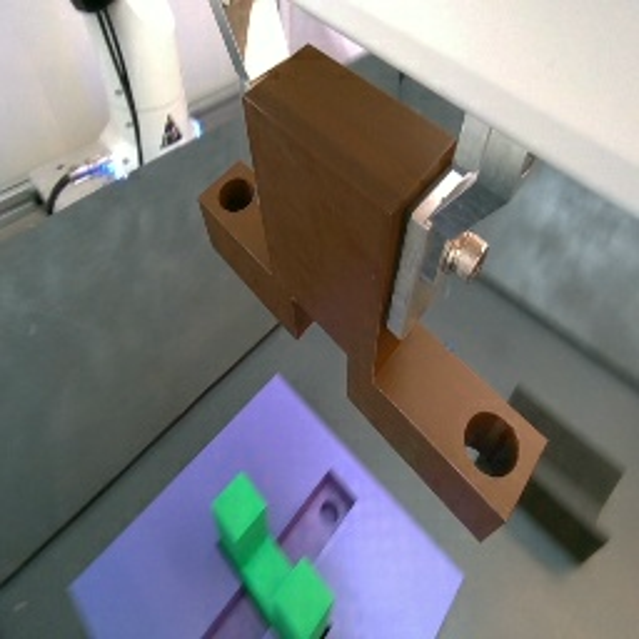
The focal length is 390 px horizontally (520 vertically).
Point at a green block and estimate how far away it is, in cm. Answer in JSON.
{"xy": [238, 510], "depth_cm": 29.5}
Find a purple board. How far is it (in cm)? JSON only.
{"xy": [165, 575], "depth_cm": 31.8}
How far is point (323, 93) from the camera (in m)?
0.135
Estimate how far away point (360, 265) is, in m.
0.131
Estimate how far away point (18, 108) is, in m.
0.691
